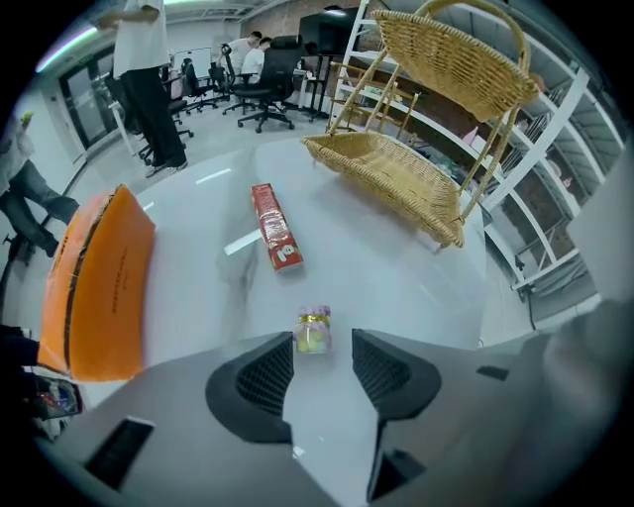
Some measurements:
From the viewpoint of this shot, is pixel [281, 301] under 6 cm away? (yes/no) no
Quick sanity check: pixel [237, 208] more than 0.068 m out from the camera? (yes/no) yes
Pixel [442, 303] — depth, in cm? 15.0 cm
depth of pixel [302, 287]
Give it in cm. 12.9 cm
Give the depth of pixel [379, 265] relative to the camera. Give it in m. 0.157 m
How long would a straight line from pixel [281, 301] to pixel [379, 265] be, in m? 0.108 m
